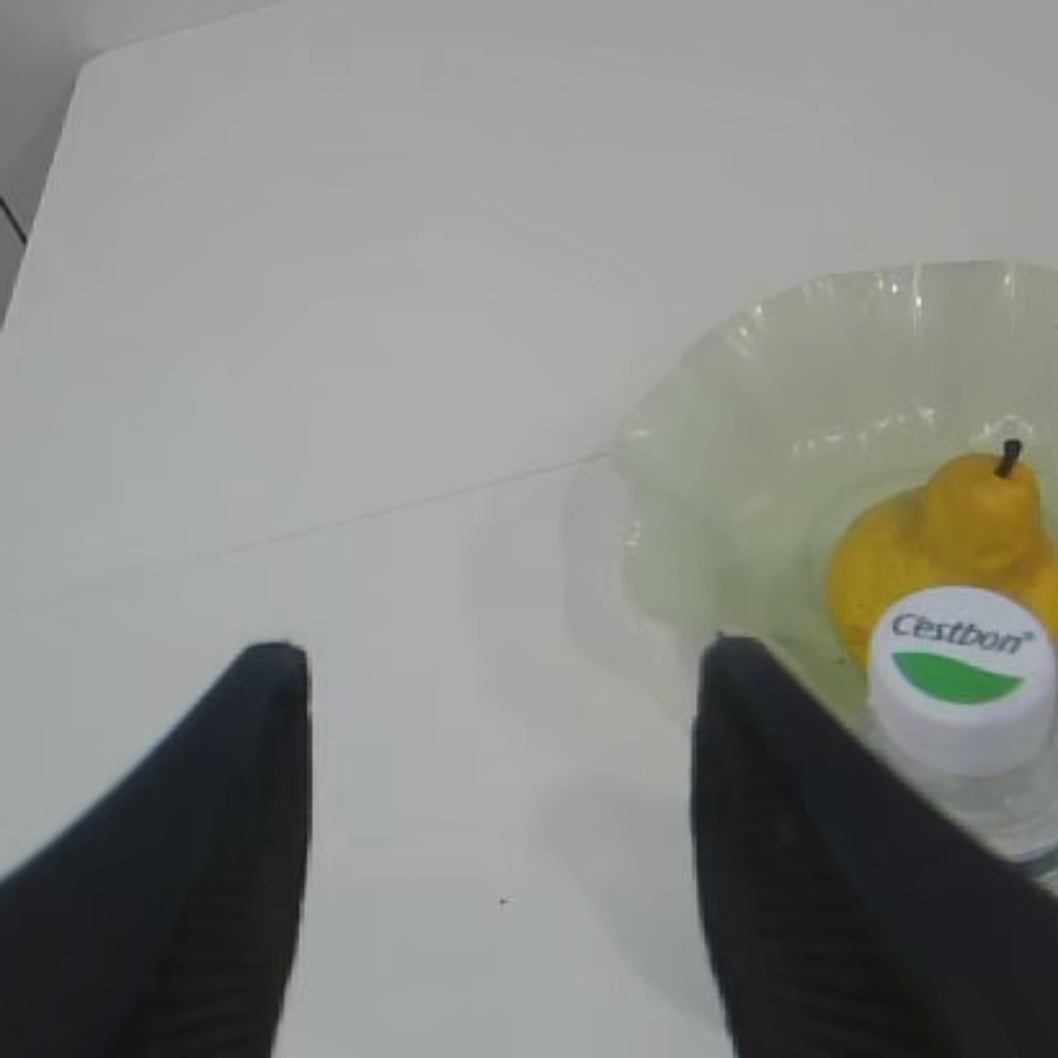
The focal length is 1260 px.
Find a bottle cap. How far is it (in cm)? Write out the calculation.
Location: (966, 664)
Opposite edges: (963, 587), (963, 775)
Span in the image = 775 − 587 = 188 px
Physical span ≈ 3.4 cm
Distance from the camera = focal length × physical span / span in the image = 1260 × 3.4 / 188 = 22.8 cm
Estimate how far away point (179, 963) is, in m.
0.074
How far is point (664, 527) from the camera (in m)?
0.446
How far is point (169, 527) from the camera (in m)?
0.578
